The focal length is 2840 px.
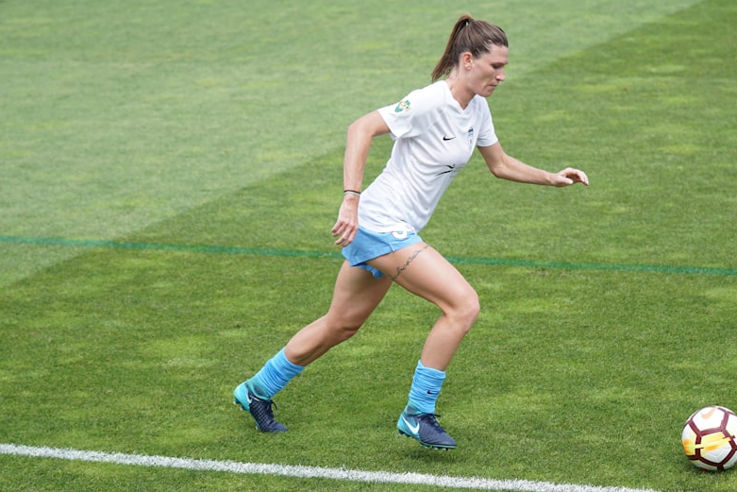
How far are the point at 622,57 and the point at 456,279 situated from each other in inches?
782

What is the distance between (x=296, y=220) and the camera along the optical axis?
21572 mm

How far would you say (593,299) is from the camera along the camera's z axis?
1770 centimetres

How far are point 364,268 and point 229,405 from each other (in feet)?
5.46

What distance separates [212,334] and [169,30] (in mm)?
21413

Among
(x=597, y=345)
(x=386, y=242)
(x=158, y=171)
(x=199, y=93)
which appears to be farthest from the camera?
(x=199, y=93)

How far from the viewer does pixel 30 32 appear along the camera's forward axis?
38.6 meters

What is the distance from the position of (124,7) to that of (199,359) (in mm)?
26206

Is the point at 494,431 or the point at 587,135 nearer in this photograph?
the point at 494,431

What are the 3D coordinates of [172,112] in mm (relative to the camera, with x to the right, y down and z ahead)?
(-2000, -1356, 28951)

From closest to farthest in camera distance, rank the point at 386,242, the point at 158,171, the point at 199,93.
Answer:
the point at 386,242 → the point at 158,171 → the point at 199,93

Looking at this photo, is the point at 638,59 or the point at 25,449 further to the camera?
the point at 638,59

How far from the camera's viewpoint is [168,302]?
18.1m

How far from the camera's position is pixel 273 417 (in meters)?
14.1

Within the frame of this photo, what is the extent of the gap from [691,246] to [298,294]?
9.94ft

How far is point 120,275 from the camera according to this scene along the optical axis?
19275 millimetres

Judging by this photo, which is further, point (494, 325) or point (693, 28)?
point (693, 28)

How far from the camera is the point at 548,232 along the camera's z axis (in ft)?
67.8

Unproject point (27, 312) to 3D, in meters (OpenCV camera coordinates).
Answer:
(-2.15, 0.42, 17.94)

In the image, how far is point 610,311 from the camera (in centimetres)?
1729

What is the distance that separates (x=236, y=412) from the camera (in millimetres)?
14613

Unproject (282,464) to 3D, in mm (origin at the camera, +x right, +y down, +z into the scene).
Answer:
(-401, 1018, 13266)

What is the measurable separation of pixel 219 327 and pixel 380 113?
446cm
